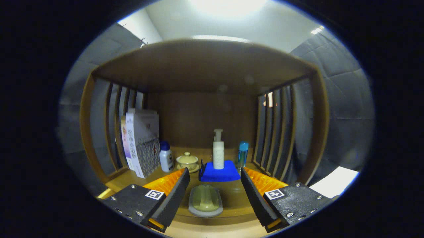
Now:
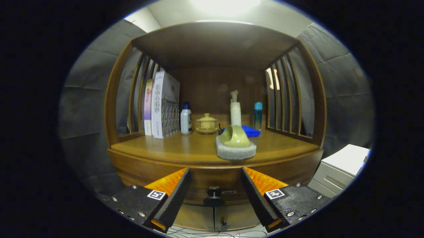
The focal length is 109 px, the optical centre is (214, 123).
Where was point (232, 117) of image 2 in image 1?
[214, 157]
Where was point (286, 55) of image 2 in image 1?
[290, 85]
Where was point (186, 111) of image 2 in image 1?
[165, 153]
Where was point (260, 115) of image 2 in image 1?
[244, 155]
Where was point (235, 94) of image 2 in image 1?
[219, 132]
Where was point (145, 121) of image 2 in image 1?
[127, 158]
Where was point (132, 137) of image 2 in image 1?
[118, 174]
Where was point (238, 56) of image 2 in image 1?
[227, 83]
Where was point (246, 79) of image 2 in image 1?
[235, 108]
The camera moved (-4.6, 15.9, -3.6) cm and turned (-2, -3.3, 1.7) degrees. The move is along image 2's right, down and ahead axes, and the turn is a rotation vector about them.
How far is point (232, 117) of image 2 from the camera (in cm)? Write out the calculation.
Same point in image 1: (214, 157)
Lens distortion: too large to triangulate
Depth ≈ 43.5 cm
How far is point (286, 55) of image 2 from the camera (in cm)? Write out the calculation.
Same point in image 1: (290, 85)
Lens distortion: too large to triangulate
Depth ≈ 25.8 cm
